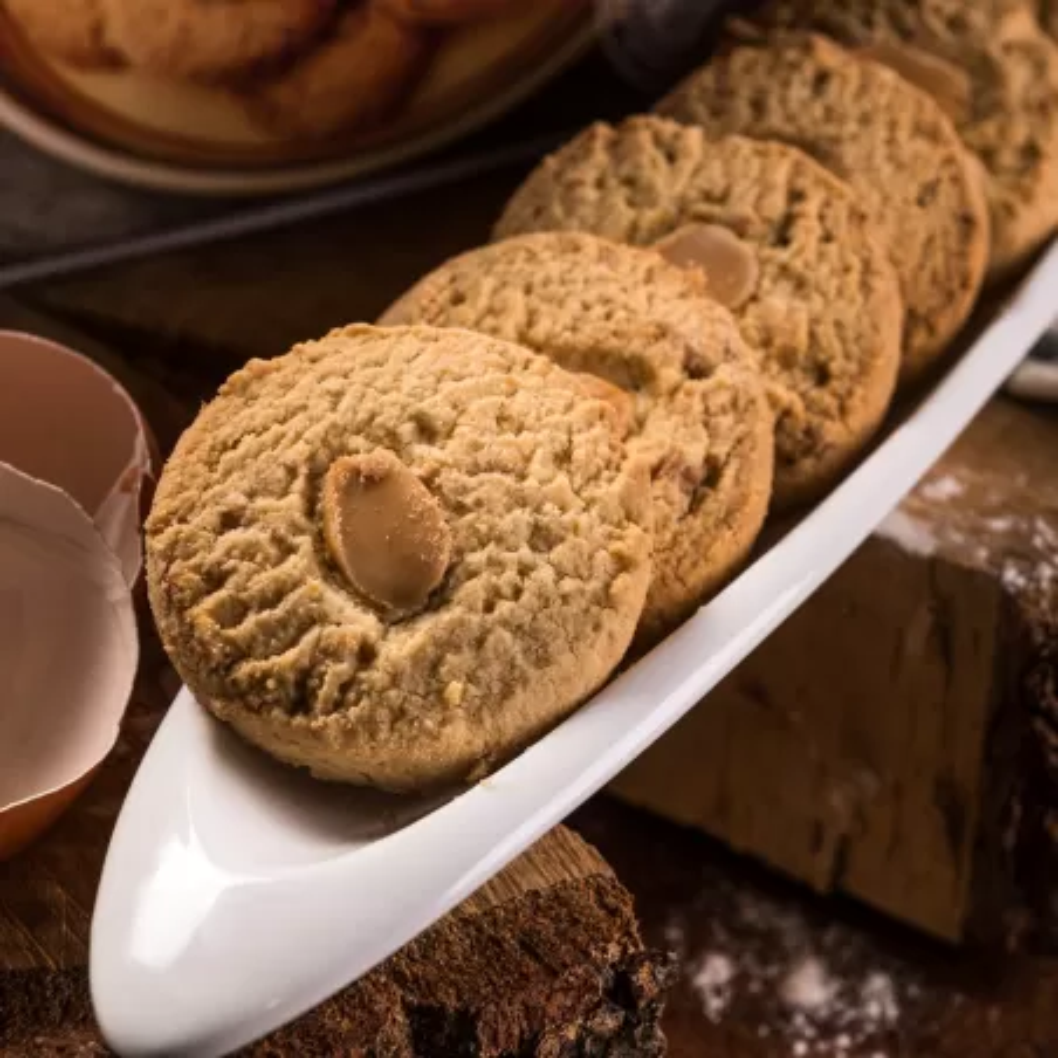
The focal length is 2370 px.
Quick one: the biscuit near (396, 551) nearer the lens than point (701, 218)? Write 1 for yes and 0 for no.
1
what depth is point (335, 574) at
Close to 30.3 cm.
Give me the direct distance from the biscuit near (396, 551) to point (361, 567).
Straight line: 0.5 cm.
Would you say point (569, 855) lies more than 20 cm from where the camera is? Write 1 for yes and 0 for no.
1
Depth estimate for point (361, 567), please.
Maybe 30.1 cm.
